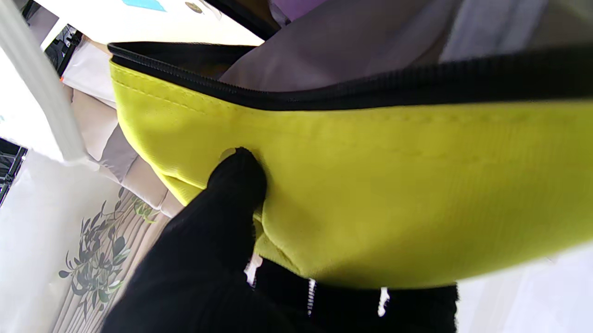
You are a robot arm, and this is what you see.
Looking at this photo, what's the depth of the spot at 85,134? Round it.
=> around 84 cm
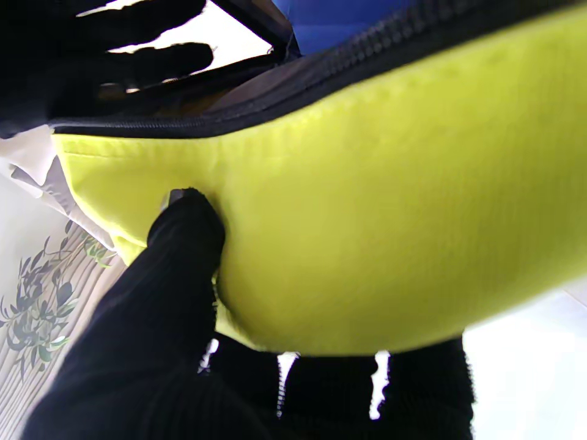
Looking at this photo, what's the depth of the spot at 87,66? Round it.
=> around 14 cm
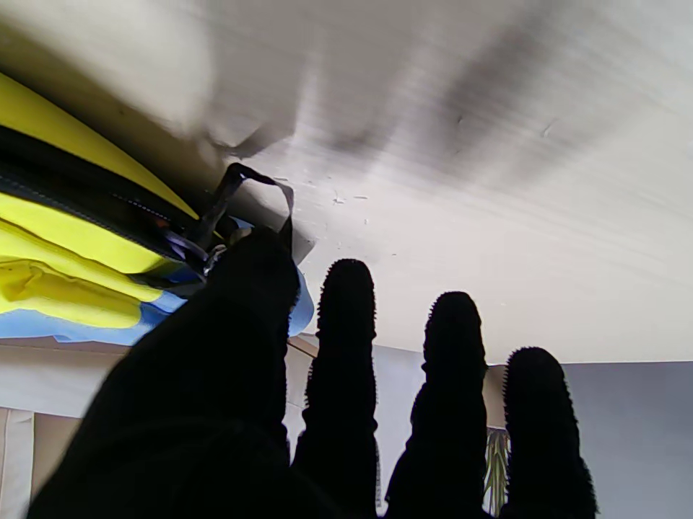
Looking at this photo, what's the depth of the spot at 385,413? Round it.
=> around 73 cm
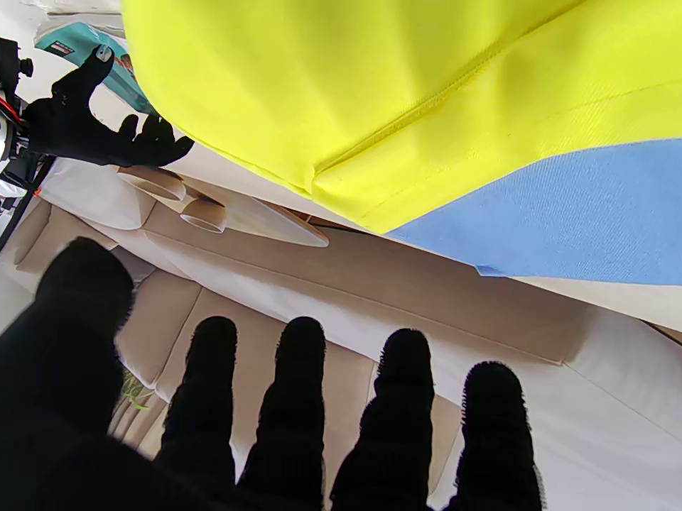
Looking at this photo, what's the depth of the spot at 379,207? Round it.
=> around 26 cm
